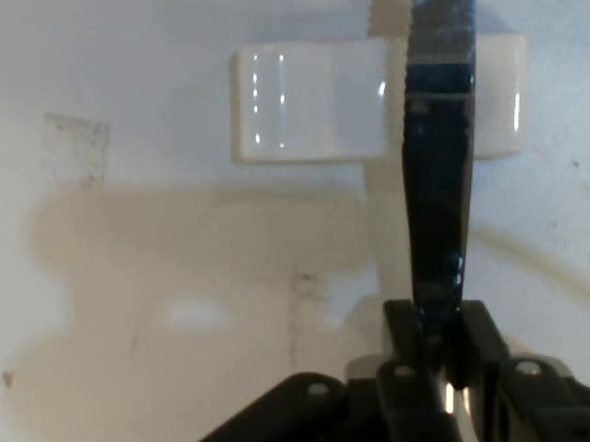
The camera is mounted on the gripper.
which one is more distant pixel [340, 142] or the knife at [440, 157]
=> pixel [340, 142]
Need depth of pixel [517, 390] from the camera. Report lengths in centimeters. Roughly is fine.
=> 13 cm
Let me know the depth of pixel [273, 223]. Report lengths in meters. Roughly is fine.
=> 0.22 m
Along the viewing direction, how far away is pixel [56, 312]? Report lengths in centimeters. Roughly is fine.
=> 23 cm
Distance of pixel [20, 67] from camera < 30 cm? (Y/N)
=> Y
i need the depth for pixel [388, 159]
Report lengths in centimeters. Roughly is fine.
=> 21 cm
